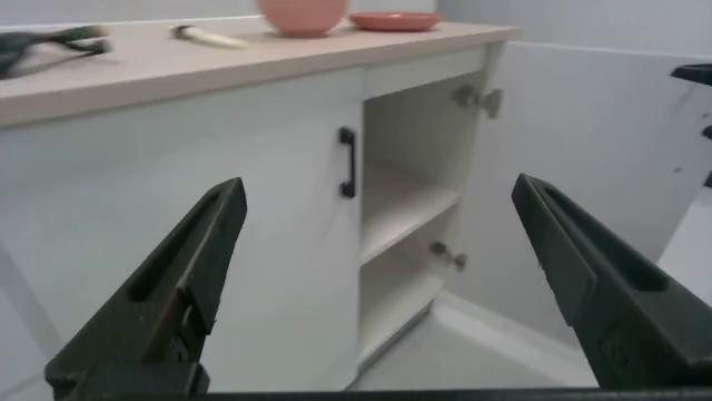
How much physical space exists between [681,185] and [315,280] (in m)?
0.645

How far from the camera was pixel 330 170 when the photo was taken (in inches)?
19.55

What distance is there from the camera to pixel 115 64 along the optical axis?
0.327 metres

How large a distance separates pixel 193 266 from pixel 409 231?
2.294 ft

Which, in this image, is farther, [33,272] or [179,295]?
[33,272]

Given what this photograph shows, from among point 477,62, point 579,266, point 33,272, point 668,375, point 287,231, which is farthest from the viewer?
point 477,62

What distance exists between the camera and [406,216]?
0.800 metres

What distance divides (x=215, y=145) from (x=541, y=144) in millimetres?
632

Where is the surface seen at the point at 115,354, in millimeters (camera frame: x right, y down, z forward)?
(-43, 27, 64)

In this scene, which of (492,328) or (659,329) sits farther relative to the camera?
(492,328)

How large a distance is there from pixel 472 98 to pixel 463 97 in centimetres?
2.0

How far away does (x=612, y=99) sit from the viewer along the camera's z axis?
2.055 ft

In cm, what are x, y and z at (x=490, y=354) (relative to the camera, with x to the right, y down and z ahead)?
(35.8, 39.3, 94.4)

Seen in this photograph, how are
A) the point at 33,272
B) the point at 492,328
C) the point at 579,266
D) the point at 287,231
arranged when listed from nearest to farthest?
the point at 579,266 < the point at 33,272 < the point at 287,231 < the point at 492,328

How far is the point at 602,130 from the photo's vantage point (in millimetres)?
652

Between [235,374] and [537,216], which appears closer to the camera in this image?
[537,216]

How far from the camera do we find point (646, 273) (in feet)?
0.264

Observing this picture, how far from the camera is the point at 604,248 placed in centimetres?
9.0

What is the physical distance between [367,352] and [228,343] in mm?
423

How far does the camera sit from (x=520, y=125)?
73.0 cm

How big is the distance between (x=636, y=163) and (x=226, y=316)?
0.726 m

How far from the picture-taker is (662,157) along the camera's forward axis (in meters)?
0.615

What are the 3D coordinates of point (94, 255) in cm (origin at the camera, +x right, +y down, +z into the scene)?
(-22.6, 4.4, 31.2)
